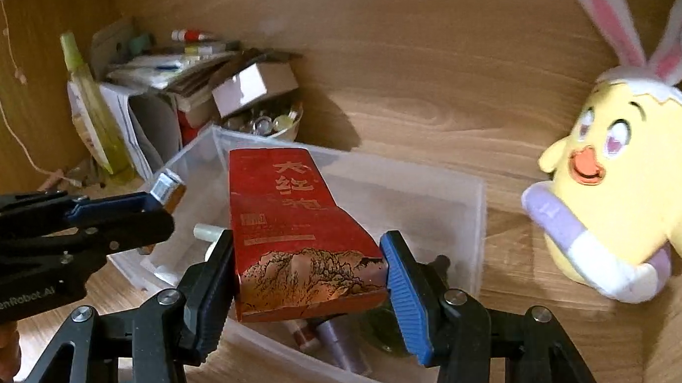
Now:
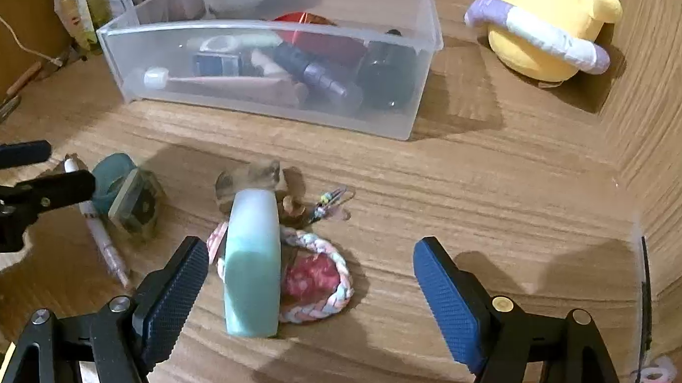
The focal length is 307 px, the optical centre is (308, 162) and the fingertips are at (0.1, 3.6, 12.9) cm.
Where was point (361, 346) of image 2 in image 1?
out of view
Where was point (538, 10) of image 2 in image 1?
[610, 233]
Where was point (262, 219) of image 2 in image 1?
out of view
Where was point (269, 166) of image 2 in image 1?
out of view
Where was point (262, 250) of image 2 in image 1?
out of view
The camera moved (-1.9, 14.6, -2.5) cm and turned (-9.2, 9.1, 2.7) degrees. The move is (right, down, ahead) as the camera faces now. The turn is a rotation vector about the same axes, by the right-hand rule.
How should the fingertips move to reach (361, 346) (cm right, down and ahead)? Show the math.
Same point in image 1: out of view, so can't triangulate
Depth by eye ≈ 11.4 cm
Right of the camera ≈ 2.3 cm
Down from the camera ≈ 7.9 cm
Offset = (right, down, depth) - fingertips = (2.3, 7.9, 11.4) - (0.1, 3.6, 12.9) = (2.2, 4.3, -1.5) cm
If I closed now, would that point be between the fingertips? no
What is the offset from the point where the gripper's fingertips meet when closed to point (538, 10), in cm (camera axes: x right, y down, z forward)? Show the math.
Same point in image 1: (610, 233)
Lens distortion: too large to triangulate
Depth by eye ≈ 18.4 cm
Right of the camera ≈ 19.9 cm
Down from the camera ≈ -13.2 cm
Offset = (right, down, depth) - fingertips = (19.9, -13.2, 18.4) - (0.1, 3.6, 12.9) = (19.8, -16.8, 5.5) cm
If I closed now, would that point be between the fingertips? no
